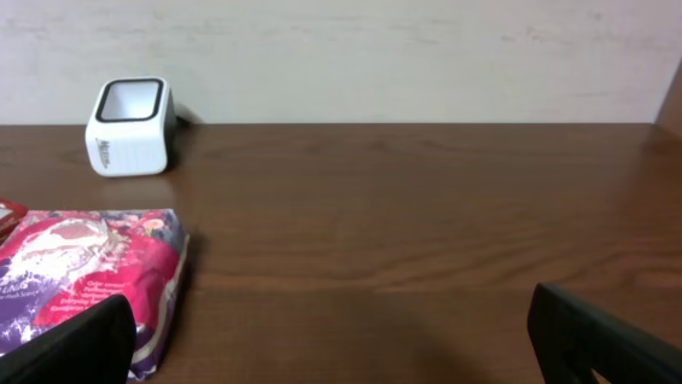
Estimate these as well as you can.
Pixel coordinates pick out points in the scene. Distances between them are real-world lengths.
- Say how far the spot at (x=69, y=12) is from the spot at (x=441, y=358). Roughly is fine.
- 61 centimeters
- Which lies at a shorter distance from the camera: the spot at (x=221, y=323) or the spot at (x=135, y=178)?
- The spot at (x=221, y=323)
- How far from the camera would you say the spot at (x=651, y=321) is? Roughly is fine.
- 31 centimeters
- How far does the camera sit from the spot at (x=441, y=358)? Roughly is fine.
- 27 centimeters
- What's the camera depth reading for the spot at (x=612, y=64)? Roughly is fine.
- 59 centimeters
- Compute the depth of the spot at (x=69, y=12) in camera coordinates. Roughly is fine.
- 50 centimeters
